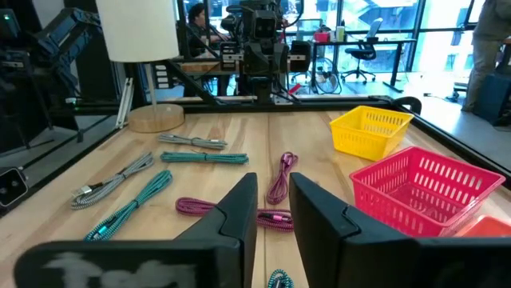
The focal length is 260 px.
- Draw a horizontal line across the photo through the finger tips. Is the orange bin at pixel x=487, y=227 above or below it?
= Below.
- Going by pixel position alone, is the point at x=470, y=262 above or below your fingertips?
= Below.
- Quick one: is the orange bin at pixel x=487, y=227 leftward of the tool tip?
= No.
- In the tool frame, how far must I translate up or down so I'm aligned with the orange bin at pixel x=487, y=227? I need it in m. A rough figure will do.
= 0.13 down
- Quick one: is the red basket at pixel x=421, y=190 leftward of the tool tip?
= No.
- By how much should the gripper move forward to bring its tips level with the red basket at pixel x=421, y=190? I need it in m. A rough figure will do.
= 0.23
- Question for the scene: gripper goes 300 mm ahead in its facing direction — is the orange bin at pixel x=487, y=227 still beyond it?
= No.
